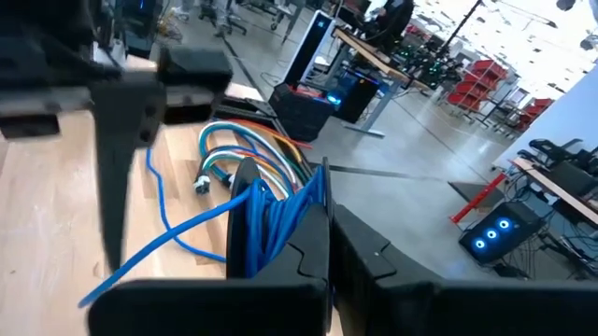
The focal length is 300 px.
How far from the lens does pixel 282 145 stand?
61.0 centimetres

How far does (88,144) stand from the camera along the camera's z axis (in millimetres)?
391

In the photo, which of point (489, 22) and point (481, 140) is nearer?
point (489, 22)

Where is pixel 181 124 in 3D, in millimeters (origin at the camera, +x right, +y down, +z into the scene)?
(-76, -26, 195)

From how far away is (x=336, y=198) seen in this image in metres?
2.08

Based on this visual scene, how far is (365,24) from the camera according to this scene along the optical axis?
3.32 m

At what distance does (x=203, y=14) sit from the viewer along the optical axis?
3.64m

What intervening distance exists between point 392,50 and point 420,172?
1348mm

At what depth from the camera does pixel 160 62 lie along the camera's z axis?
6.00 inches

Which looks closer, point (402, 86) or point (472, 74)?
point (402, 86)

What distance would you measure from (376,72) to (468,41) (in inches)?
111.47

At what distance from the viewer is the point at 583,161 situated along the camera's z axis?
7.514 ft

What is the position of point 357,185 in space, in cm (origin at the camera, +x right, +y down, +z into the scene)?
(46.5, 15.7, 236.3)

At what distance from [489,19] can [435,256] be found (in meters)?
4.48

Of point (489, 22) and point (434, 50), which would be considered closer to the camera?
point (434, 50)

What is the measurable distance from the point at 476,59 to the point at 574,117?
1.71 m

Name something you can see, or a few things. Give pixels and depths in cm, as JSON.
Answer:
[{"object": "blue windings", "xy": [271, 219], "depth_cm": 11.3}]

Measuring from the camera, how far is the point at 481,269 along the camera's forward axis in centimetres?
225.4
